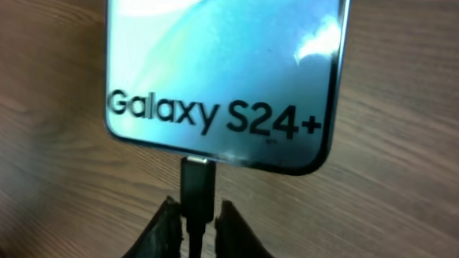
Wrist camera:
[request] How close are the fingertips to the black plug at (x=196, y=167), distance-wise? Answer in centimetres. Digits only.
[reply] 2.2
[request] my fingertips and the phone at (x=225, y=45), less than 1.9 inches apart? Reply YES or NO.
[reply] NO.
